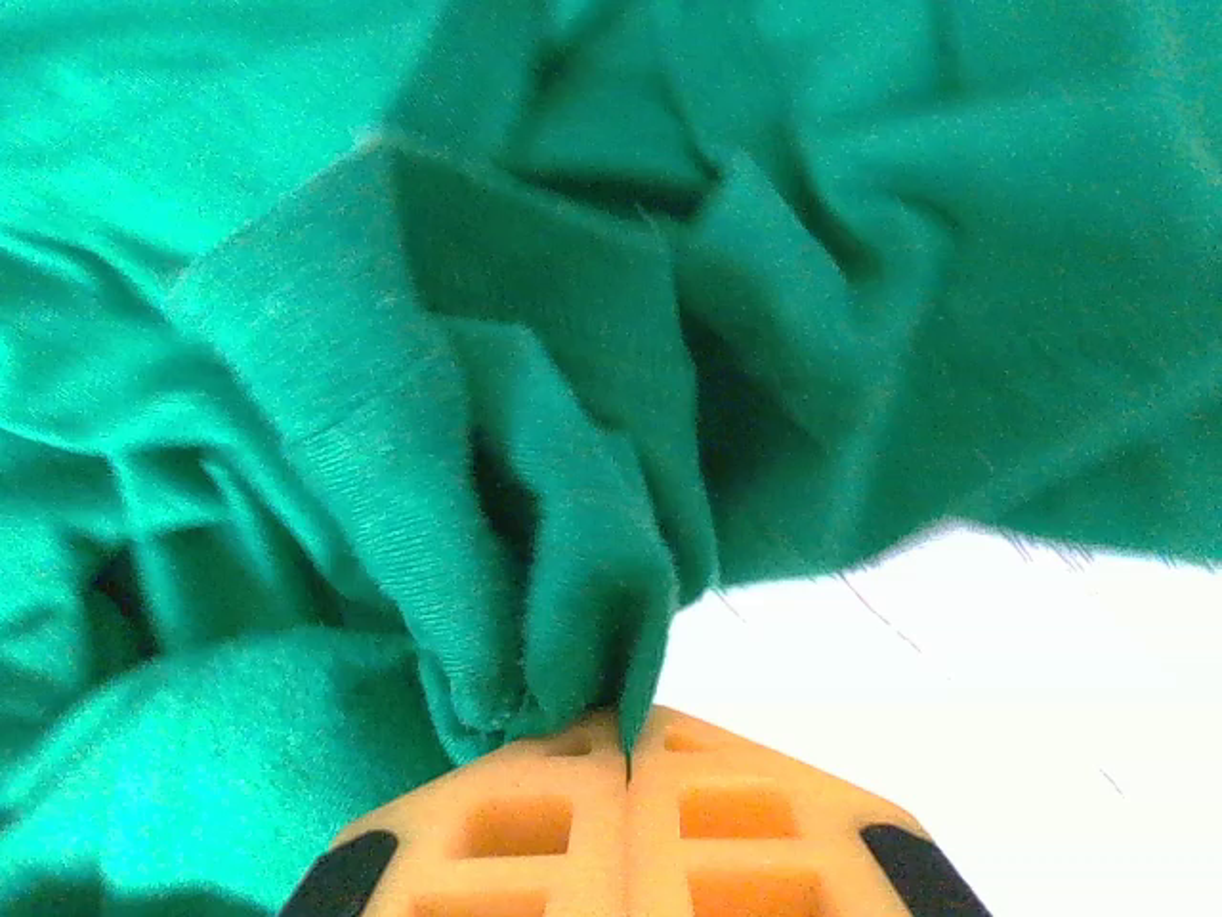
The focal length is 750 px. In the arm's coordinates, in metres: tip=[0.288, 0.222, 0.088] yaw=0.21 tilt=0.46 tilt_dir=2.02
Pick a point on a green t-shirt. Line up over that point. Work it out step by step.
Green t-shirt: at (919, 323)
Where the gripper would land: (660, 619)
Error right in the image: about 0.052 m
Error up in the image: about 0.061 m
Image right, in the arm's axes = (cos(yaw), sin(yaw)) = (cos(0.21), sin(0.21)) = (0.978, 0.208)
Image up, in the arm's axes = (-sin(yaw), cos(yaw)) = (-0.208, 0.978)
Move = error right * image right + error up * image up = 0.052 * (0.978, 0.208) + 0.061 * (-0.208, 0.978) = (0.038, 0.070) m
New position = tip + move = (0.288, 0.222) + (0.038, 0.070) = (0.326, 0.292) m
Distance to move = sqrt(0.038^2 + 0.070^2) = 0.080 m
Lined up to begin with (within 0.02 m)? 0.080 >= 0.02, so no
